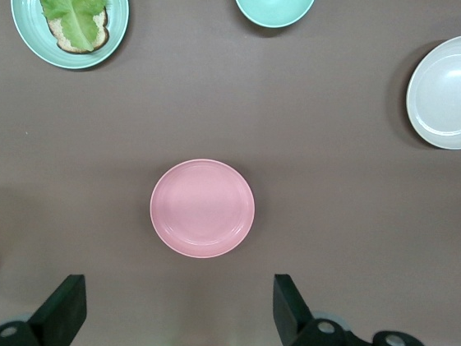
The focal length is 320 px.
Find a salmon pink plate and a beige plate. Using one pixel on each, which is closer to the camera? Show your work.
Salmon pink plate: at (203, 207), depth ≈ 62.4 cm
Beige plate: at (437, 92), depth ≈ 56.6 cm
Depths: 56.6 < 62.4
Closer to the camera: beige plate
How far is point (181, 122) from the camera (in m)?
0.594
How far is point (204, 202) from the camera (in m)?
0.622
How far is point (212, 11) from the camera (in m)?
0.552
